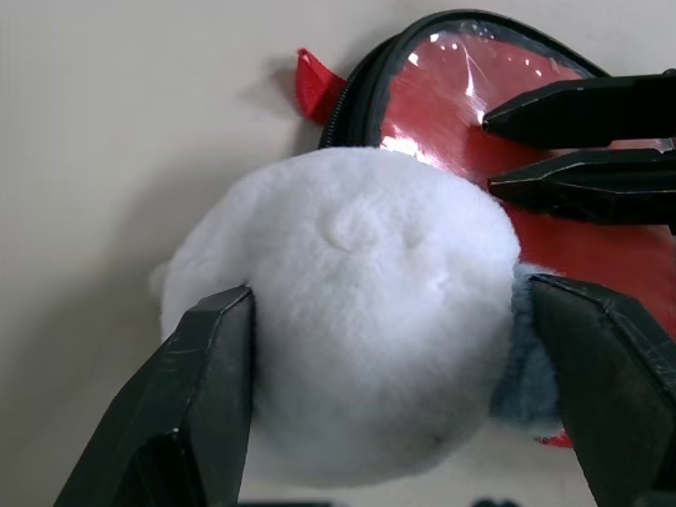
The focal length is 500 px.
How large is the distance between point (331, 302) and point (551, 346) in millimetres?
41

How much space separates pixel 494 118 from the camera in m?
0.182

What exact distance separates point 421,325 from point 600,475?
3.5cm

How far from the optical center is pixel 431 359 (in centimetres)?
8.5

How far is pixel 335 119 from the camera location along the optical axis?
16.5 centimetres

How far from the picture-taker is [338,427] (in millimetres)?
85

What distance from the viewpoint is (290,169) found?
10.5 centimetres

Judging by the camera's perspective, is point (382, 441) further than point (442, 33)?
No

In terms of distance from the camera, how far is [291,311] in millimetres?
86

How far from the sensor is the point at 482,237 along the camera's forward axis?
9.7cm

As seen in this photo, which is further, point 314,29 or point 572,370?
point 314,29

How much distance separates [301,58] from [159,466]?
0.479 feet

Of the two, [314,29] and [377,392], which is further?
[314,29]

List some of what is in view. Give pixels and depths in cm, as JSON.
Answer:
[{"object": "fuzzy ball", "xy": [360, 301], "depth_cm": 8.5}]

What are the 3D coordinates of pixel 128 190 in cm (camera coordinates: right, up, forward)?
(-6.0, 1.8, 14.1)

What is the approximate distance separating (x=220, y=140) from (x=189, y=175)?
0.056 ft

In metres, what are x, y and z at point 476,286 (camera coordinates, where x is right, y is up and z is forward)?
(0.026, -0.006, 0.091)

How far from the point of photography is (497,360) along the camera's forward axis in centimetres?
9.0
